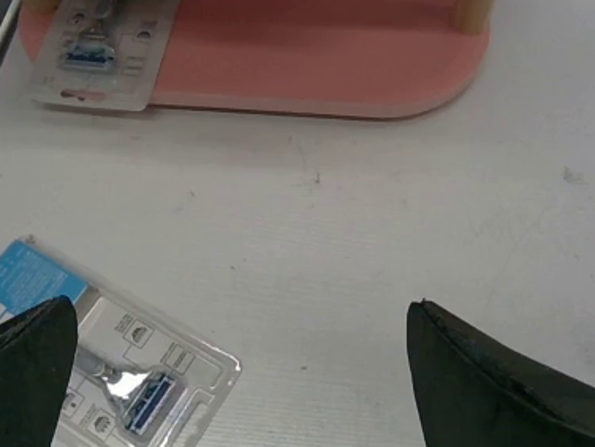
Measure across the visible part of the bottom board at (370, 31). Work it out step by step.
True size ≈ 25.4 cm
Edges: (176, 20), (487, 38)
Size in the image = √((487 − 176)² + (38 − 20)²) = 312 px
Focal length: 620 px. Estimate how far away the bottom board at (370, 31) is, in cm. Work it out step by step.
Distance from the camera = focal length × true size ÷ size in the image = 620 × 25.4 ÷ 312 = 50.5 cm
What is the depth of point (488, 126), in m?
0.493
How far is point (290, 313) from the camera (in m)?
0.431
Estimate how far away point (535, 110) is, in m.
0.498
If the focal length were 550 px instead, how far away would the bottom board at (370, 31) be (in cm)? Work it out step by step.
Distance from the camera = focal length × true size ÷ size in the image = 550 × 25.4 ÷ 312 = 44.8 cm
